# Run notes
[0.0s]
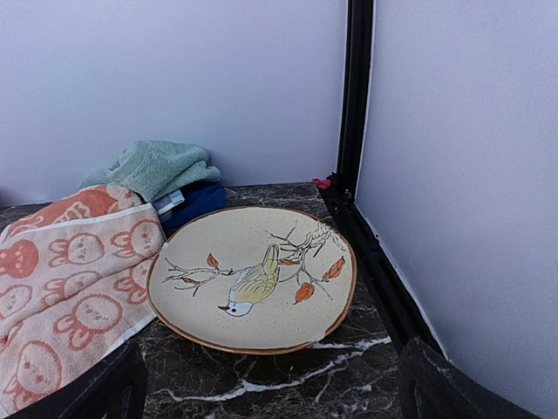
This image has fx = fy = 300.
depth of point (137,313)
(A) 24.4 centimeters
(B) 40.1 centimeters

A

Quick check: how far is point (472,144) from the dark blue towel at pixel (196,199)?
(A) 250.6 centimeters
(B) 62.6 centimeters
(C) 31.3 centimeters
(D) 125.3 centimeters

C

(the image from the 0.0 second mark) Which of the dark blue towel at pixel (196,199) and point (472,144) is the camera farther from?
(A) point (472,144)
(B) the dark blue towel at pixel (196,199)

B

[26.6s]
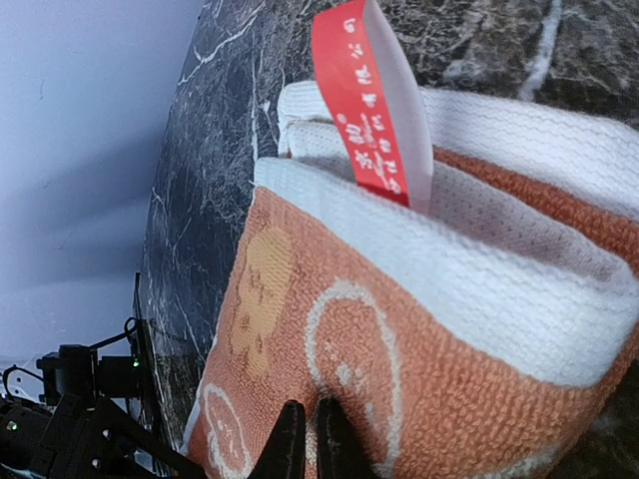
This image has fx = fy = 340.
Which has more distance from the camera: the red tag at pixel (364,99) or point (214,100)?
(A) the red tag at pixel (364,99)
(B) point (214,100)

B

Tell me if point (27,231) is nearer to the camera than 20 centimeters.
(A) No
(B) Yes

A

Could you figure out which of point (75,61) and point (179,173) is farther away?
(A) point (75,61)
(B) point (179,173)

A

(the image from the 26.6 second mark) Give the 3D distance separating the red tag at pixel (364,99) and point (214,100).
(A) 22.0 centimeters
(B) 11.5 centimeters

A

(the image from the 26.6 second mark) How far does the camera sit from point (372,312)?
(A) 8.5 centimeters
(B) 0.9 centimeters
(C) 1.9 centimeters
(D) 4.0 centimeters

A

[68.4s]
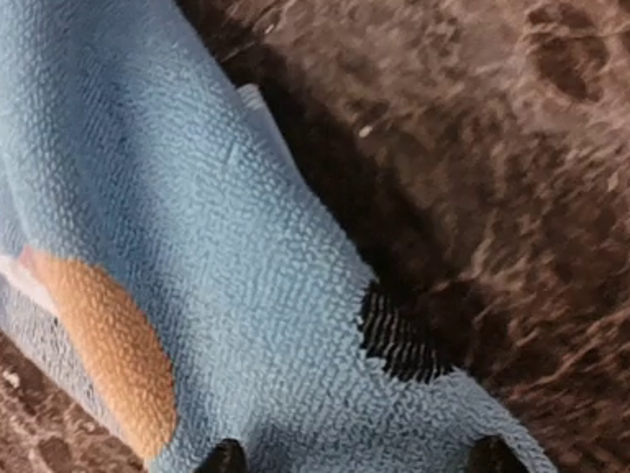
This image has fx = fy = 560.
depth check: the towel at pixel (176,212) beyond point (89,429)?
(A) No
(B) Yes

A

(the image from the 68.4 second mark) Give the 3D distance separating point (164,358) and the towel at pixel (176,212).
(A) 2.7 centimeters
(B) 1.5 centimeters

A

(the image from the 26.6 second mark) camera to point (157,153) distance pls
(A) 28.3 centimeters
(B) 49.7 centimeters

B

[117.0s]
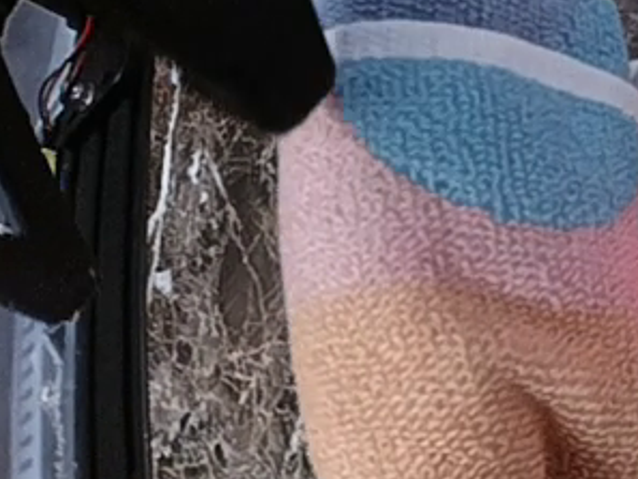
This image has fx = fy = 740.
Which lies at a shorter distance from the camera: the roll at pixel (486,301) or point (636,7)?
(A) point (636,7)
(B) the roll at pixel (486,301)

B

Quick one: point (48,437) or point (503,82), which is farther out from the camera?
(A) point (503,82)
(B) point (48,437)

B

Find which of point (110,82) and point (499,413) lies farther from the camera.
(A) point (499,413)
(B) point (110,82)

B

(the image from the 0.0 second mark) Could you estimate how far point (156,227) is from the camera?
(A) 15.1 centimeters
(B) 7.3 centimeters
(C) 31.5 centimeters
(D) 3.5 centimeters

C

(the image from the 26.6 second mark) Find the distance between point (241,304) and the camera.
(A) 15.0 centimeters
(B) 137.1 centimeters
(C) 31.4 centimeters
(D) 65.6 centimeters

A

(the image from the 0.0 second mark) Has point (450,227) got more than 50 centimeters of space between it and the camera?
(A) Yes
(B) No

B

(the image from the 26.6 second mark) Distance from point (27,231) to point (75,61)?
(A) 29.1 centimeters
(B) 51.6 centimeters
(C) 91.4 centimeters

A

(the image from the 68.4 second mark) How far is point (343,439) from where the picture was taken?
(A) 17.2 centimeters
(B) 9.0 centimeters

B

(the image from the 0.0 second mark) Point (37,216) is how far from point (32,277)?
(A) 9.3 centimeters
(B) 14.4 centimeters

A

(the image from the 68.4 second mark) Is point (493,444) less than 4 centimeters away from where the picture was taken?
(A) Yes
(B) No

B

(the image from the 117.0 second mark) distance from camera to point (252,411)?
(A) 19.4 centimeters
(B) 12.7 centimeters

A

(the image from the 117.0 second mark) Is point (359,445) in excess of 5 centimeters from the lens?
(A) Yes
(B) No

A

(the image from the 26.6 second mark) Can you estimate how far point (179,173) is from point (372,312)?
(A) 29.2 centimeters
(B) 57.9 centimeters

A

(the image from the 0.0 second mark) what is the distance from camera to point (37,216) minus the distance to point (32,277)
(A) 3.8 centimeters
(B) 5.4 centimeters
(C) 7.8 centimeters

B

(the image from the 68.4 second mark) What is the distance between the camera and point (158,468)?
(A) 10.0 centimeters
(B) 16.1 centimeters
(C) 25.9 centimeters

A

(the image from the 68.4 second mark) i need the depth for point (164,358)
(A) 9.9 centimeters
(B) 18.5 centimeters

A

